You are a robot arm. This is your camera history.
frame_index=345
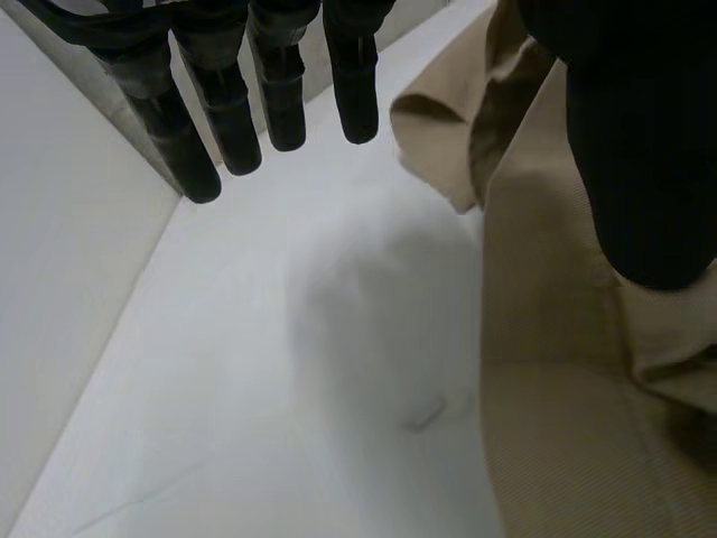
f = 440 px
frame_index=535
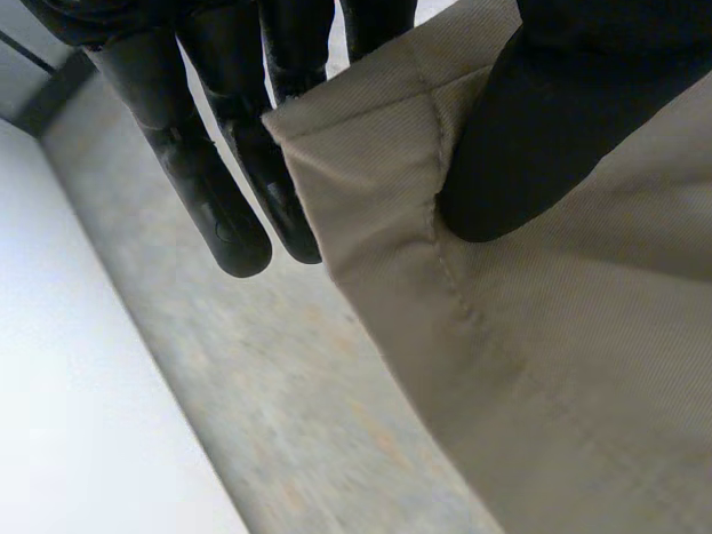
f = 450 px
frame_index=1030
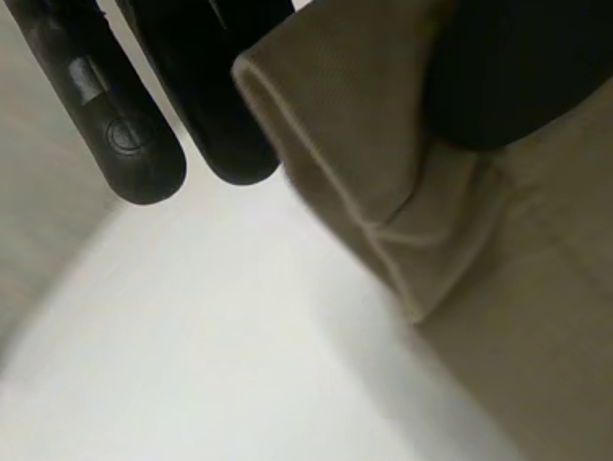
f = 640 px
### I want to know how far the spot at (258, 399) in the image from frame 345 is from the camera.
198 mm.

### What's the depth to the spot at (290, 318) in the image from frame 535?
658 mm.

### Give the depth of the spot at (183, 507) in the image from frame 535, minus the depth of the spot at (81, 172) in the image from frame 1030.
-94 mm.

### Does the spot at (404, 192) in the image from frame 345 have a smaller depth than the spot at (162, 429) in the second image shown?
Yep.

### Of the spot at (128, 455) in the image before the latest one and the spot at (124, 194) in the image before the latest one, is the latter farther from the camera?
Yep.

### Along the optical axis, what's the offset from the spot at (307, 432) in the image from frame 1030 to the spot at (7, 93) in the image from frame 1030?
349 mm.

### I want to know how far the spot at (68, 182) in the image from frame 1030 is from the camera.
689 mm.

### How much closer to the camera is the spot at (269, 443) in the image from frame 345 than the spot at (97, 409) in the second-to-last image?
438 mm.

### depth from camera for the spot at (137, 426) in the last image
405 mm.

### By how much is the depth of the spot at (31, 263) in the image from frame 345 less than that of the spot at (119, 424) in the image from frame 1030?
57 mm.

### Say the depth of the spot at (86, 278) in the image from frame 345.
411 mm.

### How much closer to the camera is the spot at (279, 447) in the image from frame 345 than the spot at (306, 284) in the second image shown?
489 mm.

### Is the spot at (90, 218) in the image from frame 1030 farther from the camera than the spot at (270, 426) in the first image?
Yep.

